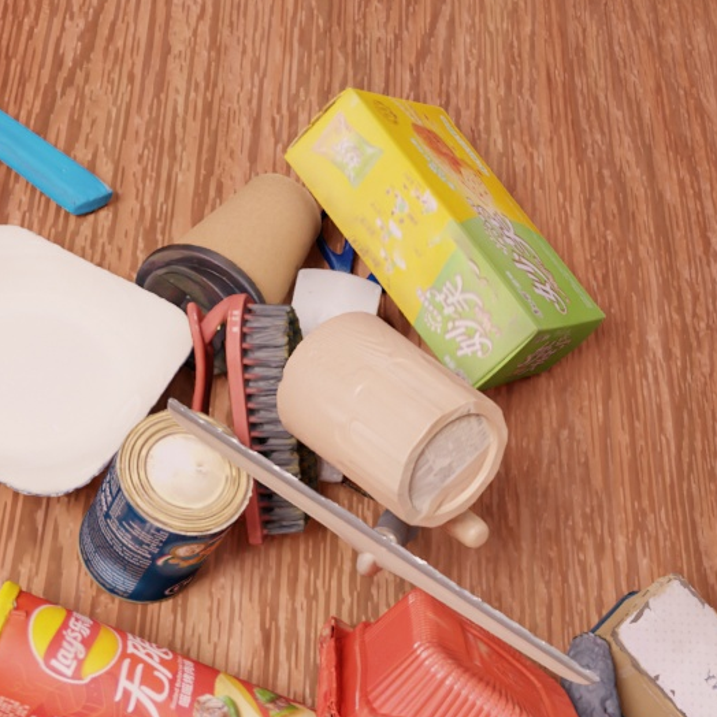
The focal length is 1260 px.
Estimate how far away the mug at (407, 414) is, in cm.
70.4
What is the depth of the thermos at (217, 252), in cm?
82.2
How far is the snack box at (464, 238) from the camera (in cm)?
87.4
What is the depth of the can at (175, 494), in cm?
70.6
